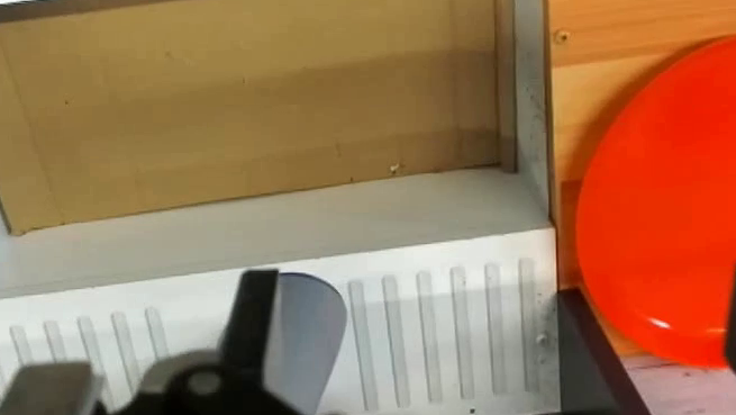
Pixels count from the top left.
the point at <14, 394> or the point at <474, 298> farther away: the point at <474, 298>
camera depth of the point at <371, 237>: 45.1 centimeters
larger camera distance the point at <357, 142> or the point at <638, 149>: the point at <357, 142>
estimated depth of the point at <264, 334>: 12.9 centimeters
depth at the point at <260, 411>: 10.6 centimeters
